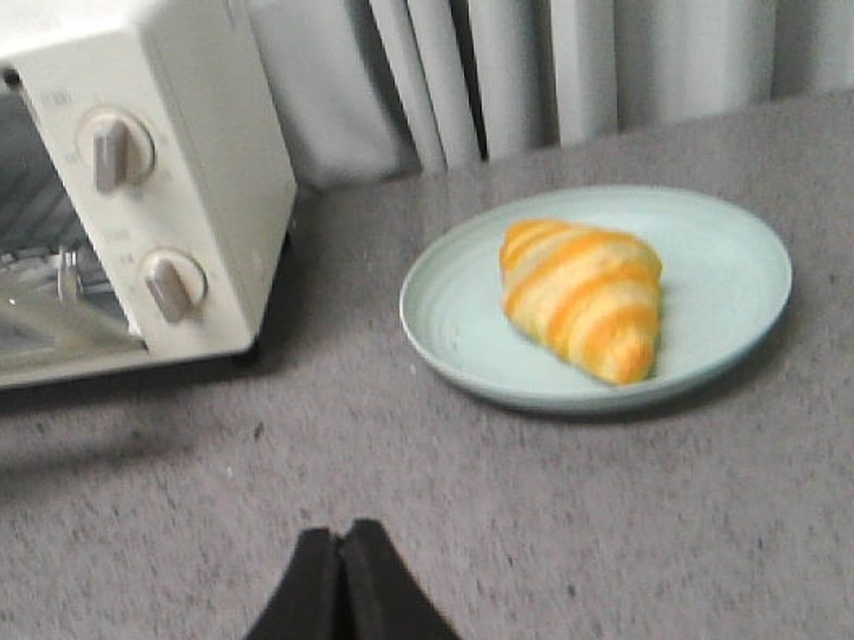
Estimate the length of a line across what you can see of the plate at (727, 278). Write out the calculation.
Actual size ≈ 19.6 cm
Opposite edges: (400, 311), (789, 289)
Apparent size = √((789 - 400)² + (311 - 289)²) = 390 px
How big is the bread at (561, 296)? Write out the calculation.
Actual size ≈ 8.2 cm
Opposite edges: (504, 286), (659, 315)
Apparent size = √((659 - 504)² + (315 - 286)²) = 158 px
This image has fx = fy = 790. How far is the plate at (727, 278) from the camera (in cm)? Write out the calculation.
Depth = focal length × actual size / apparent size = 790 × 19.6 / 390 = 39.7 cm
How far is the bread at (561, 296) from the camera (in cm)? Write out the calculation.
Depth = focal length × actual size / apparent size = 790 × 8.2 / 158 = 41.0 cm
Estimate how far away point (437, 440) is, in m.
0.396
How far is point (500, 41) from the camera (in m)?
0.614
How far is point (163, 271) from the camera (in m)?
0.418
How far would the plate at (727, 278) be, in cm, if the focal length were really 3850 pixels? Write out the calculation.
Depth = focal length × actual size / apparent size = 3850 × 19.6 / 390 = 193.5 cm
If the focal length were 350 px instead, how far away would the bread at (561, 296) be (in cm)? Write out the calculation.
Depth = focal length × actual size / apparent size = 350 × 8.2 / 158 = 18.2 cm
